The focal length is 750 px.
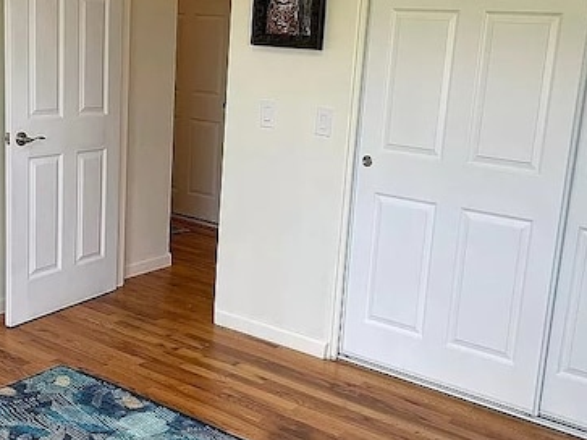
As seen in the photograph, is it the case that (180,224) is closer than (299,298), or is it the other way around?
(299,298)

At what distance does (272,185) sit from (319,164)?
0.27 m

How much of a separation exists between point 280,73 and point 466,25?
2.75 feet

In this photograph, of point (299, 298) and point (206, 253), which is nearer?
point (299, 298)

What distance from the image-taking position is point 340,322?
3.34m

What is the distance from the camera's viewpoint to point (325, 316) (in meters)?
3.35

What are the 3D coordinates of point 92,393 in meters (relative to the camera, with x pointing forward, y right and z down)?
(2.86, -0.77, 0.66)

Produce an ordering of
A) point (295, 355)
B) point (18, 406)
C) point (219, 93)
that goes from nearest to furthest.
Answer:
point (18, 406) → point (295, 355) → point (219, 93)

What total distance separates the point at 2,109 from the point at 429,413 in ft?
7.59

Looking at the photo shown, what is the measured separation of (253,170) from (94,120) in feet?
2.85

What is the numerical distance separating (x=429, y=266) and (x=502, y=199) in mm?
413

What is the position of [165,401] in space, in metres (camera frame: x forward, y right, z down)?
(2.85, -0.49, 0.69)

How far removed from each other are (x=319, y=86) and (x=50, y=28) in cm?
125

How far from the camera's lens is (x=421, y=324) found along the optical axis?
10.3 ft

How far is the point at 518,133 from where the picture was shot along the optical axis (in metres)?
2.80

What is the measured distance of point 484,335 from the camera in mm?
3000

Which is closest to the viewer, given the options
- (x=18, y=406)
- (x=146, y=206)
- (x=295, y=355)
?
(x=18, y=406)

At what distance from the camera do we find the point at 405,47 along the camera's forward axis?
2982 millimetres

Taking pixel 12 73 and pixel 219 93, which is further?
pixel 219 93

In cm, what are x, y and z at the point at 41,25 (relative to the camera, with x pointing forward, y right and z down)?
(327, -112, -87)

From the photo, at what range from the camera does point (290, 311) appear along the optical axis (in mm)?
3448

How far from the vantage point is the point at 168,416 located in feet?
8.96

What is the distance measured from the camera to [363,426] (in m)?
2.80
